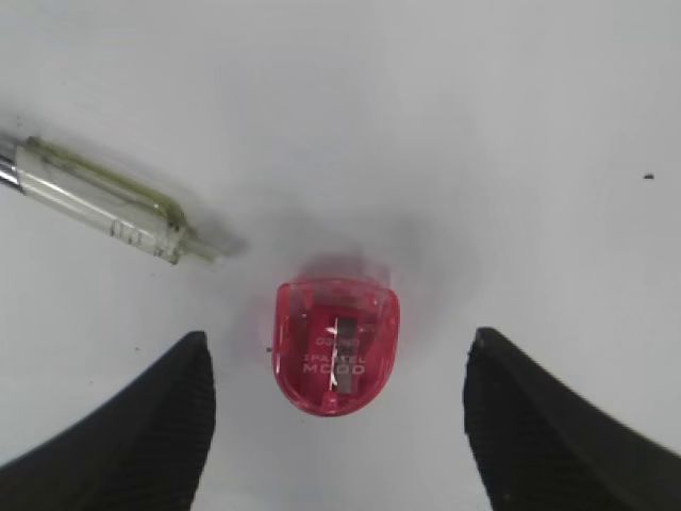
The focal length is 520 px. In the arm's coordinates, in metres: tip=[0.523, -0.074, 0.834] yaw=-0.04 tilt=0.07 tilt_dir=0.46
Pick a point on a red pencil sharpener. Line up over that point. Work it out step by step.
Red pencil sharpener: pixel (334, 348)
Going straight down, the gripper lands at: (327, 272)
Gap right in the image ≈ 0.001 m
Gap up in the image ≈ -0.019 m
Image right, in the arm's axes = (cos(yaw), sin(yaw)) = (cos(-0.04), sin(-0.04)) = (0.999, -0.040)
Image up, in the arm's axes = (-sin(yaw), cos(yaw)) = (0.040, 0.999)
Move = gap right × image right + gap up × image up = 0.001 × (0.999, -0.040) + (-0.019) × (0.040, 0.999) = (0.000, -0.019) m
Goal = tip + move = (0.523, -0.074) + (0.000, -0.019) = (0.523, -0.093) m
Distance to move = √(0.000² + (-0.019)²) = 0.019 m
Lined up before the move (within 0.02 m)? 0.019 < 0.02, so yes
